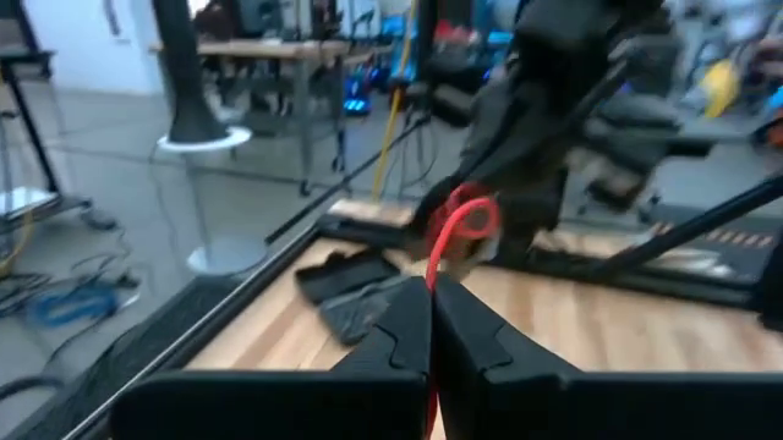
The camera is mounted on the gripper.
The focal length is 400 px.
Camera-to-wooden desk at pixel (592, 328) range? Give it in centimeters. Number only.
55.1
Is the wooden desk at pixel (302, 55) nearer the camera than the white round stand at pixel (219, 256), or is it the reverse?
white round stand
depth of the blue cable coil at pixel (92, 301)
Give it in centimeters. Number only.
178.9
